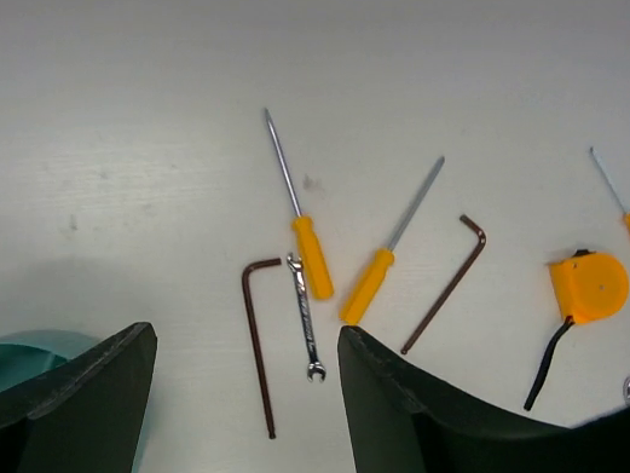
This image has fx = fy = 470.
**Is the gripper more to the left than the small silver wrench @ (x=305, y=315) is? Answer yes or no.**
yes

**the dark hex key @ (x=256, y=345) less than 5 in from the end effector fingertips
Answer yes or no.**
no

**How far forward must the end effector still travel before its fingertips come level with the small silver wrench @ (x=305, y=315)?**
about 141 mm

